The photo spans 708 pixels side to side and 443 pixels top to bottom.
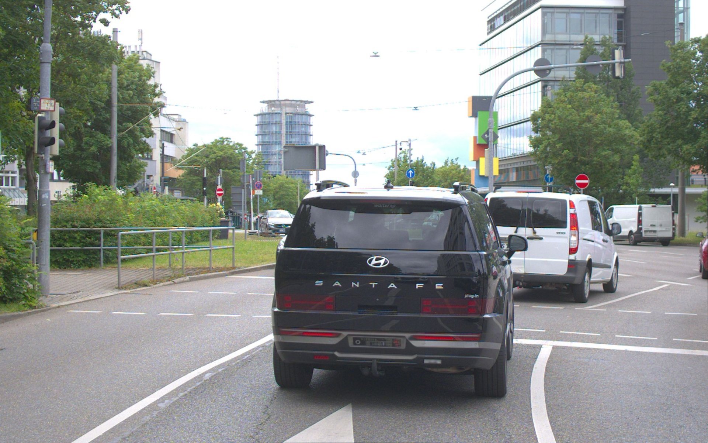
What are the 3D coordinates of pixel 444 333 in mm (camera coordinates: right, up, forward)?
(663, -830, 9056)

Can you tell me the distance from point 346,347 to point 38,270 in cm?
1044

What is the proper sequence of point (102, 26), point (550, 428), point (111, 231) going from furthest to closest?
point (102, 26)
point (111, 231)
point (550, 428)

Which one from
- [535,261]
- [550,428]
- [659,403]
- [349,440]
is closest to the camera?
[349,440]

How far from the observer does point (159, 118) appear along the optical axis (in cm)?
7496

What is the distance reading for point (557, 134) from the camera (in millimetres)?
73766

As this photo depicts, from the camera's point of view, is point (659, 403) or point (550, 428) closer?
point (550, 428)

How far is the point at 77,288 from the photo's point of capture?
22.2 meters

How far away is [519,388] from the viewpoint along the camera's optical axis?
1083 cm

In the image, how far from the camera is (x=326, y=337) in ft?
30.1

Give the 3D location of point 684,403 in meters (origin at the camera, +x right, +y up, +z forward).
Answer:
(2.84, -1.58, 10.77)

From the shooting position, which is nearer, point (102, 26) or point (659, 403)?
point (659, 403)

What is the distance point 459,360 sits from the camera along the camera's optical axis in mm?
9218

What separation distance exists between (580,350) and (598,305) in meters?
7.16

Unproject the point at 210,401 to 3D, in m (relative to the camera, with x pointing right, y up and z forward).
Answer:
(-1.11, -1.44, 9.94)

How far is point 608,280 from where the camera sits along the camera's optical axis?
23.0 metres

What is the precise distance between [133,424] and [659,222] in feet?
170

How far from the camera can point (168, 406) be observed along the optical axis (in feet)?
31.8

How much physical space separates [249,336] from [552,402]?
5441 mm

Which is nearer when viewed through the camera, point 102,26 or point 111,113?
point 102,26

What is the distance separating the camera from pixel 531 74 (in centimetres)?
3915

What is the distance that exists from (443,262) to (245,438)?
1.90m

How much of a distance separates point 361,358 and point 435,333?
600mm
